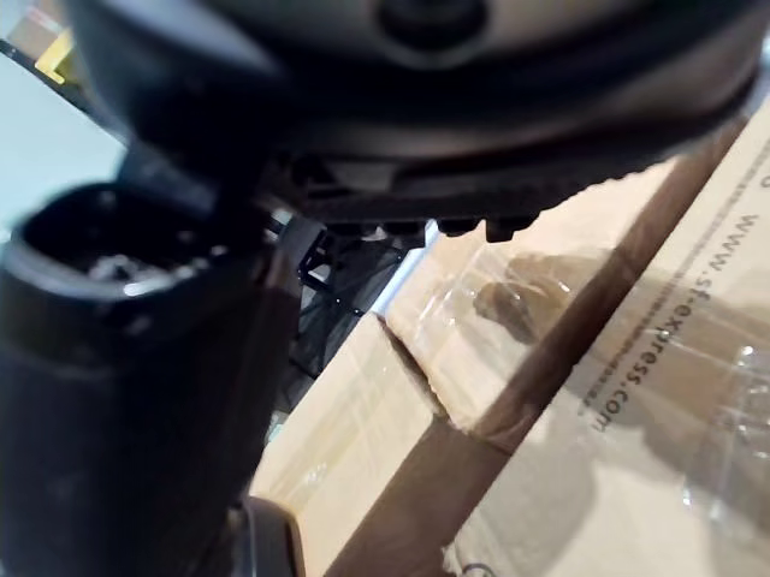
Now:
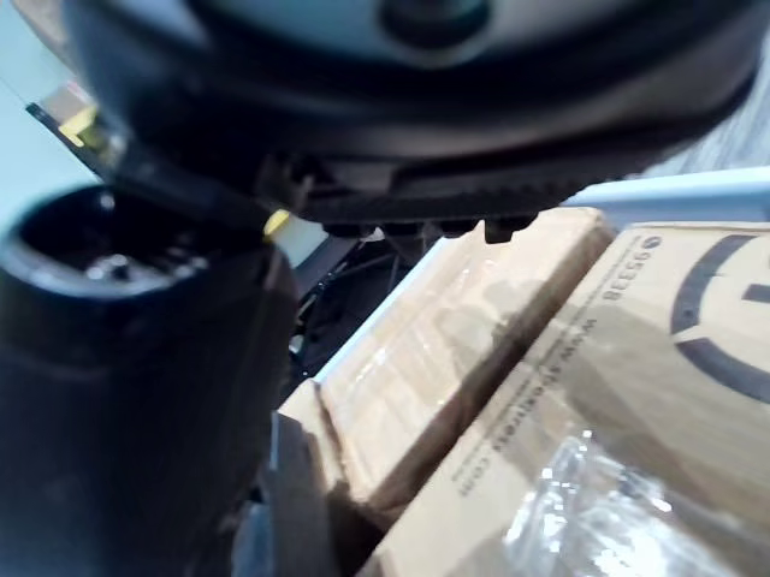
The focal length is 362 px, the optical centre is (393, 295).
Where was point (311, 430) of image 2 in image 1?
[386, 362]
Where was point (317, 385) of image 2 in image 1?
[379, 316]
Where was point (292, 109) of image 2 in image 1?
on the gripper
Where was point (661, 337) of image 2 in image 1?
out of view
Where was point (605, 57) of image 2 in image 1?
on the gripper
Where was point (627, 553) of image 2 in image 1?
out of view
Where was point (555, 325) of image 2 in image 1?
[698, 228]
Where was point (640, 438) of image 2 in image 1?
out of view
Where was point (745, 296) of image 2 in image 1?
out of view
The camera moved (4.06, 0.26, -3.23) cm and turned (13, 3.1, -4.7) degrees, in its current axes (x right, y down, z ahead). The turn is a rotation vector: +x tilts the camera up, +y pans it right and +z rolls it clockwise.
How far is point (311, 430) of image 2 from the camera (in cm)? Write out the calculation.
In image 1: (386, 362)
Lens distortion: small
Corrected for the turn = (386, 362) rotated by (-13, -3.1, 4.7) degrees = (356, 451)
Disparity in x = 356 - 311 = 45 px
Pixels from centre = 356 - 393 = -37 px
Depth = (focal length * move right - pixels from centre * move ahead) / disparity = (362 * 4.06 - (-37) * (-3.23)) / 45 = (1469.72 - 119.51) / 45 = 1350.21 / 45 = 30.0 cm
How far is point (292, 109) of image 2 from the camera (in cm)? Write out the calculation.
In image 1: it moves with the camera, so can't triangulate
Estimated depth ~ 4.4 cm
